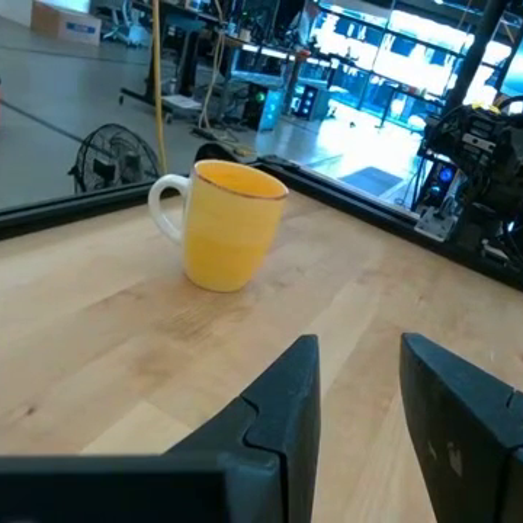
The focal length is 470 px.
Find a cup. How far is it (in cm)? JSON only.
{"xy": [233, 196], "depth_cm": 38.4}
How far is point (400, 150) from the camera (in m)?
4.52
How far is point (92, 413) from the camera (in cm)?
27.5
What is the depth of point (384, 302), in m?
0.53
